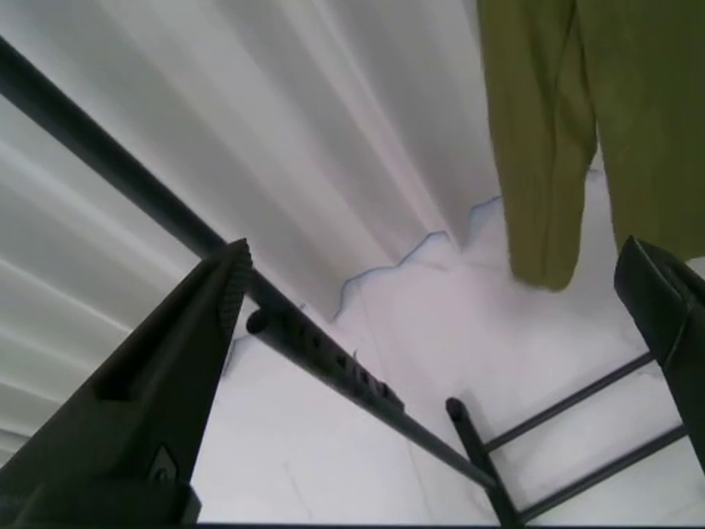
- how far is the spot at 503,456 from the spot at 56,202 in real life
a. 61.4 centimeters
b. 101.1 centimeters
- b.
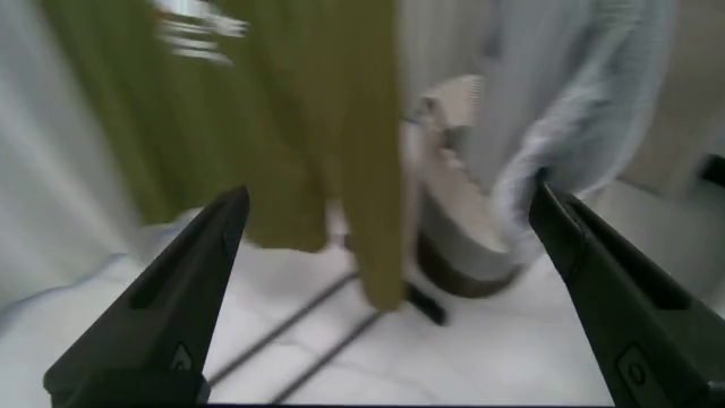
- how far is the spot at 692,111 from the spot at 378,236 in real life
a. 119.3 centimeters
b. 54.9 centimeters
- a.
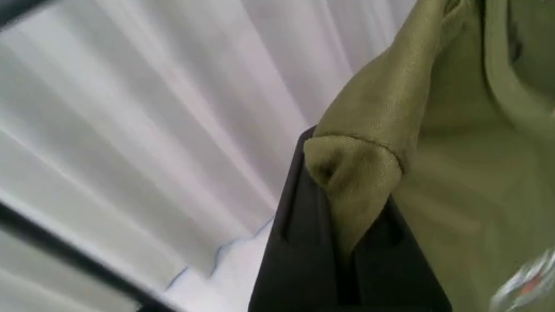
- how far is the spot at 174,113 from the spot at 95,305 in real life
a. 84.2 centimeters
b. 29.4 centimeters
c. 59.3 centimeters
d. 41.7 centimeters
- a.
